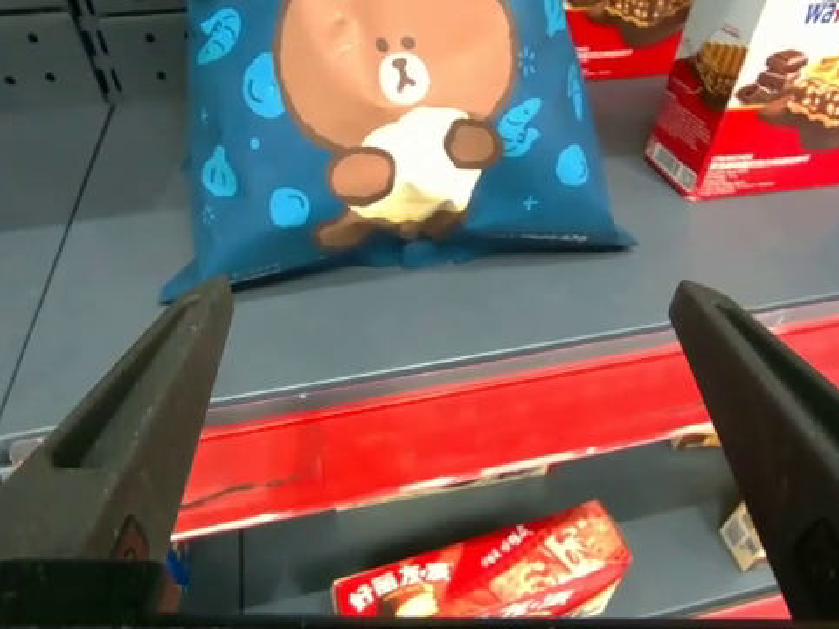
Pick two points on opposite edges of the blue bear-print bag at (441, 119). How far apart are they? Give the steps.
True size: about 16.8 cm
Edges: (190, 149), (588, 103)
Size in the image = sqrt((588 - 190)^2 + (149 - 103)^2) = 401 px
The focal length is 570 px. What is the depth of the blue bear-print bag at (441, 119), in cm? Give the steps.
Distance = focal length * true size / size in the image = 570 * 16.8 / 401 = 23.9 cm
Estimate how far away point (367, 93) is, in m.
0.212
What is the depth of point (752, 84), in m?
0.267
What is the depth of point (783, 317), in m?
0.237
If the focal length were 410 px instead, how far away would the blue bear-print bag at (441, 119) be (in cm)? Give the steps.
Distance = focal length * true size / size in the image = 410 * 16.8 / 401 = 17.2 cm
